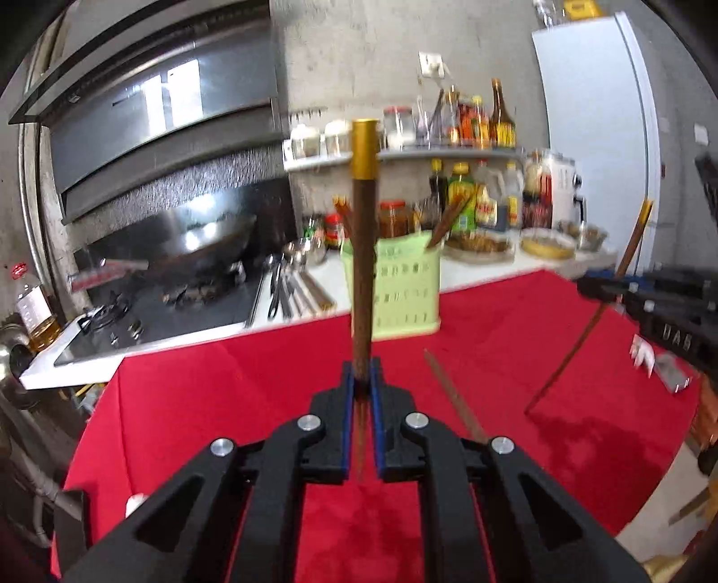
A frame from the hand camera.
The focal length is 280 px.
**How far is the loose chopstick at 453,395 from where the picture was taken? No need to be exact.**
approximately 30 centimeters

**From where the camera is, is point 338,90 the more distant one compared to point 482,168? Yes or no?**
no

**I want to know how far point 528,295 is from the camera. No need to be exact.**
approximately 47 centimeters

